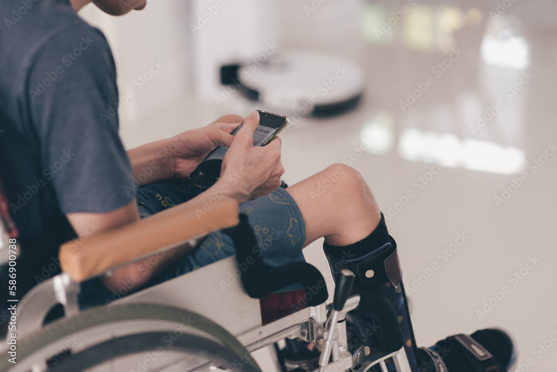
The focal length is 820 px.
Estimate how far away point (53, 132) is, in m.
0.847
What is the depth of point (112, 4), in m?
1.010
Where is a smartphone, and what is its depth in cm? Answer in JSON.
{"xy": [218, 153], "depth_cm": 109.9}
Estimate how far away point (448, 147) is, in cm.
200.5
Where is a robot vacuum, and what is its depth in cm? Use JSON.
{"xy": [298, 82], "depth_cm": 219.5}
